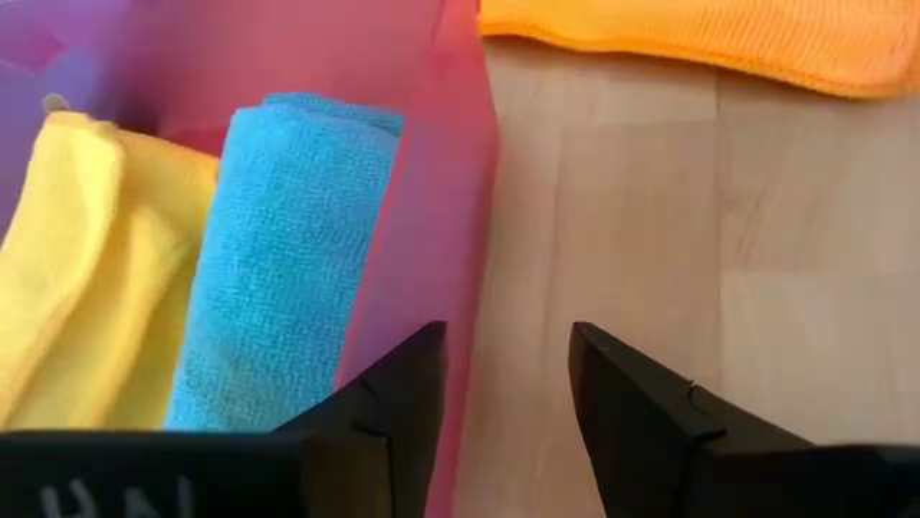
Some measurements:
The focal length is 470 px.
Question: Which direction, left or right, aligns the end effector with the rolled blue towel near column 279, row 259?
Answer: That's left.

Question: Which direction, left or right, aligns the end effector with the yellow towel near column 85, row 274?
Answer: That's left.

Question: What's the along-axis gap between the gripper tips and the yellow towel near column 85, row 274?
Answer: 2.2 cm or so.

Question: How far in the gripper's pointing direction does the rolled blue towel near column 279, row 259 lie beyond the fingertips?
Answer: About 1.7 cm along the axis.

